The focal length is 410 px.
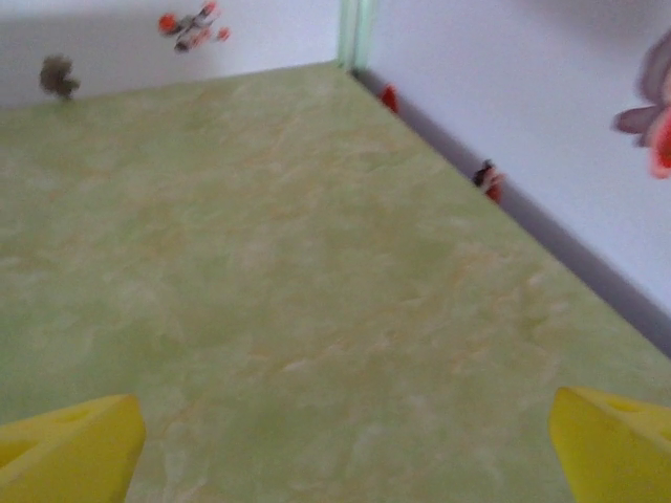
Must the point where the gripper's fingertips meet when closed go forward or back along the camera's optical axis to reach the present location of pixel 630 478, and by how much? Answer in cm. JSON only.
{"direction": "back", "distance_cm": 2.4}

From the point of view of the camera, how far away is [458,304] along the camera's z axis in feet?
0.876

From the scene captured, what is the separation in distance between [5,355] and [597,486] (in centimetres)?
27.0

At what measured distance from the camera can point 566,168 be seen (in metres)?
0.312

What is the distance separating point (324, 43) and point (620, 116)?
347 mm

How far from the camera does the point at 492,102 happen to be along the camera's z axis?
357 mm

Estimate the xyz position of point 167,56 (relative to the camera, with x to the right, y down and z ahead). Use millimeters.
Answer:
(-179, -205, 422)

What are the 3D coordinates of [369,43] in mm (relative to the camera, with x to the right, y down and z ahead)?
(38, -253, 491)

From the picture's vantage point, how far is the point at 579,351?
24.9 centimetres

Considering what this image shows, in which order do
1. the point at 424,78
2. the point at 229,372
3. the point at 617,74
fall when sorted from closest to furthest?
the point at 229,372 → the point at 617,74 → the point at 424,78

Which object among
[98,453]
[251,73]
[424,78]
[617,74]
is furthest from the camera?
[251,73]

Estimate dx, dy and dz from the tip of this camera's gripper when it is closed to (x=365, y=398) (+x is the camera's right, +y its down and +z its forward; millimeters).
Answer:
(13, 42, 126)

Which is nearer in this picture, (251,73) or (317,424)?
(317,424)

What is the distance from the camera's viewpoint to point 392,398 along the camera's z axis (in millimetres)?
220

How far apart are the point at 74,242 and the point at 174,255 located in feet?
0.231

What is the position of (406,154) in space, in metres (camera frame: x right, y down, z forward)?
(0.064, -0.092, 0.384)

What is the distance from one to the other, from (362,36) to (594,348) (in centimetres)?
41.7

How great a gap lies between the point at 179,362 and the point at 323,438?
0.292 ft

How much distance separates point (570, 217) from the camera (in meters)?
0.321

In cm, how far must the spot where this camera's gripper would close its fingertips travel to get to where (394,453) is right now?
12.7

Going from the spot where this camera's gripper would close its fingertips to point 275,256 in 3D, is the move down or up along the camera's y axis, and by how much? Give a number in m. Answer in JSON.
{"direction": "up", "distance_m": 0.034}

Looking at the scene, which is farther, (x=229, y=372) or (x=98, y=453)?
(x=229, y=372)

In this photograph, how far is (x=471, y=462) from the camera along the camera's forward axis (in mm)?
200

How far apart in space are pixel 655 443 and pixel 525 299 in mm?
223

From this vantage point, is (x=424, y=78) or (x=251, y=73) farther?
(x=251, y=73)

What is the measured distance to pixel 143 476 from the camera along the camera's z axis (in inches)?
7.29

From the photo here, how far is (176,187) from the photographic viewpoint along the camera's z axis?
326 millimetres
